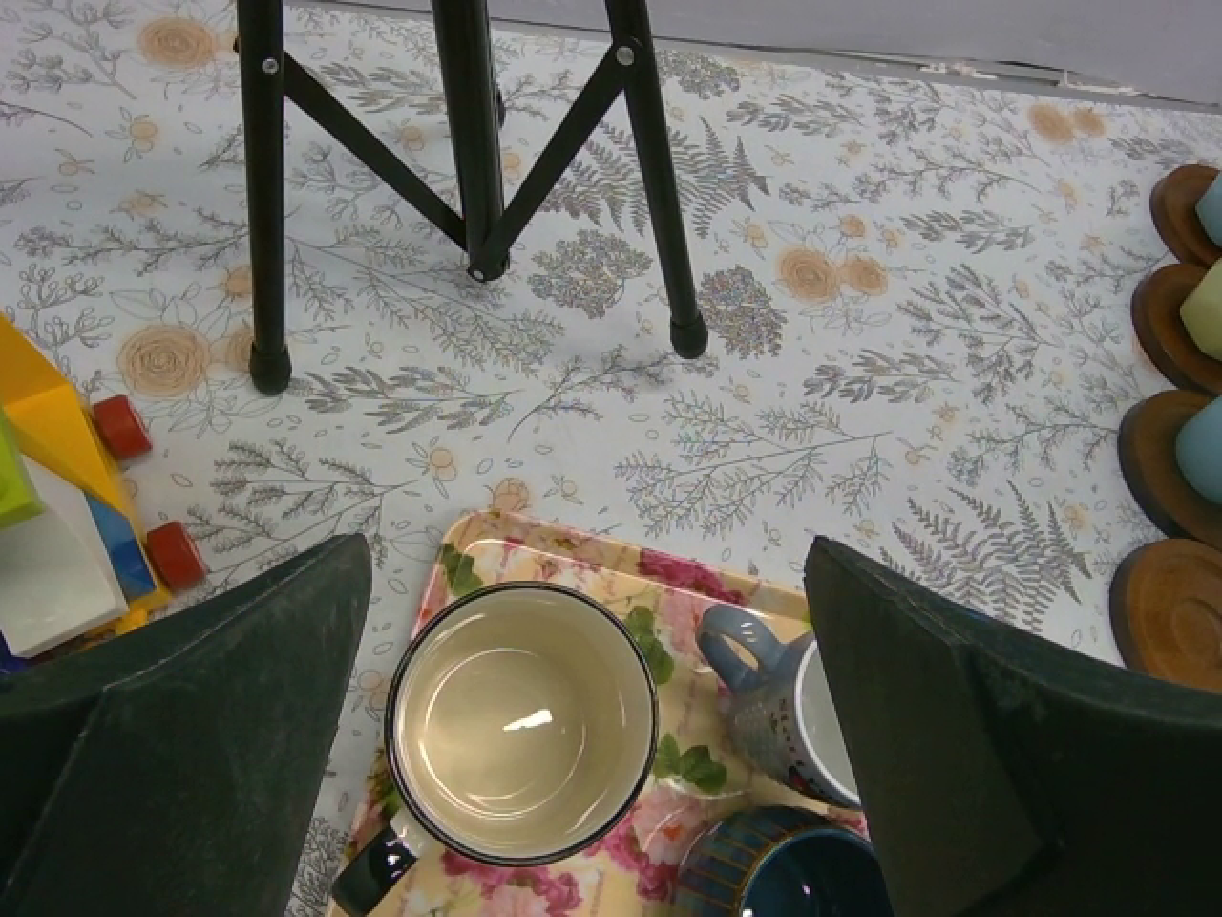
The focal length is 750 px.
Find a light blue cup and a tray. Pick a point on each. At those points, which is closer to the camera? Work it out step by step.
Light blue cup: at (783, 725), depth ~ 27.0 cm
Tray: at (621, 877), depth ~ 30.9 cm
Comparison: 27.0 < 30.9
Closer: light blue cup
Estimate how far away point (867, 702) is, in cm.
11.9
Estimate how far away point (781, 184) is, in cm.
48.5
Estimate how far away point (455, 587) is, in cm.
34.0
